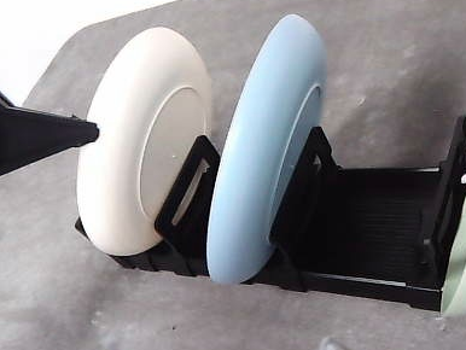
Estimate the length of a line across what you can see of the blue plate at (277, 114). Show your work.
Actual size: about 18.2 cm
Edges: (217, 281), (311, 24)
Size in the image = sqrt((311 - 217)^2 + (281 - 24)^2) = 274 px
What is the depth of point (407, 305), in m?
0.395
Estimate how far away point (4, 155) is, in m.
0.373
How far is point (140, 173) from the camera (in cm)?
43.4
